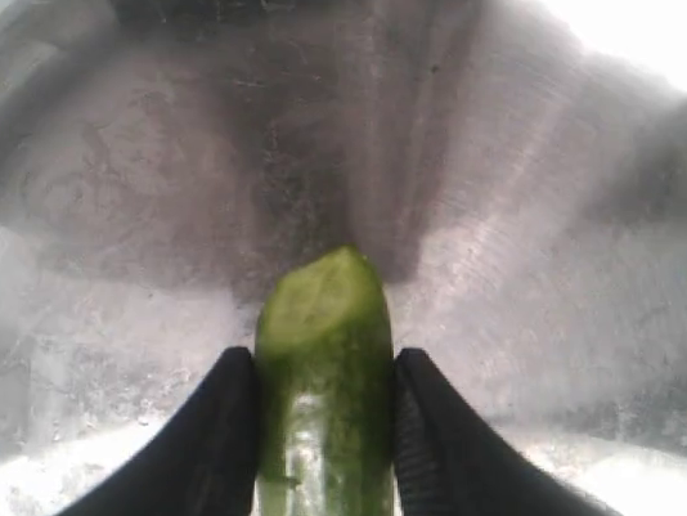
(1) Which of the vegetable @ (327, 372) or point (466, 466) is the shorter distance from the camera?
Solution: point (466, 466)
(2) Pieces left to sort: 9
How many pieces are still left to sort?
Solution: 9 pieces
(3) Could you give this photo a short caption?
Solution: Green vegetable held by a gripper
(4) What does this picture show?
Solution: A green vegetable with a pale green end is held between two dark gripper fingers in front of a scuffed, shiny metallic surface.
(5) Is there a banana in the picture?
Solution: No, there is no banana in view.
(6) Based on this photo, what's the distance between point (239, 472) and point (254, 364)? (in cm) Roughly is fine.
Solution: 2
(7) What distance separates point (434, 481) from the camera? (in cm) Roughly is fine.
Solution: 8
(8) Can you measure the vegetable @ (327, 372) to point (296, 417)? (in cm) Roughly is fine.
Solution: 1
